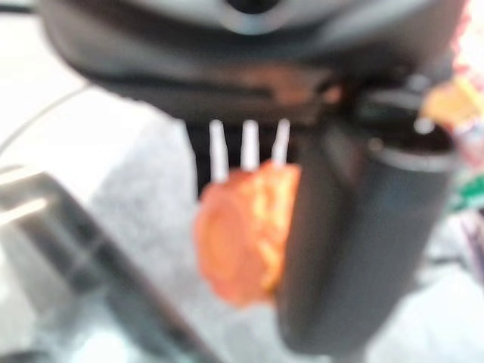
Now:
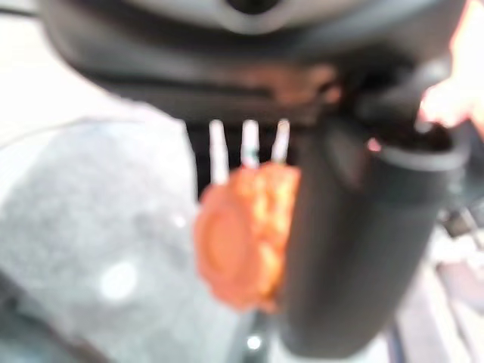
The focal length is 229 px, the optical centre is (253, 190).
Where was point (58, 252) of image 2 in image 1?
[147, 231]
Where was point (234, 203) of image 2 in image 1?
moved
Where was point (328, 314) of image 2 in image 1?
on the gripper
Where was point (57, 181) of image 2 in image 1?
[146, 164]
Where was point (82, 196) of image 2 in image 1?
[167, 179]
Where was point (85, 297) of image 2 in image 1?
[170, 277]
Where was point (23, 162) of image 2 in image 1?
[119, 147]
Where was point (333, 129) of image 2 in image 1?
on the gripper
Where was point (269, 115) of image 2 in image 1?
on the gripper
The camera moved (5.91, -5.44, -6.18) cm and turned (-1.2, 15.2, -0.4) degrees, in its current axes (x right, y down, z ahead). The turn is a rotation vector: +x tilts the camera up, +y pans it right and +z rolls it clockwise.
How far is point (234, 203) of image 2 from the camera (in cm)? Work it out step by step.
Match in image 1: it moved, so can't triangulate
Depth by eye ≈ 12.4 cm
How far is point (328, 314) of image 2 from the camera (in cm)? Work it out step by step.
Match in image 1: it moves with the camera, so can't triangulate
Depth by eye ≈ 7.0 cm
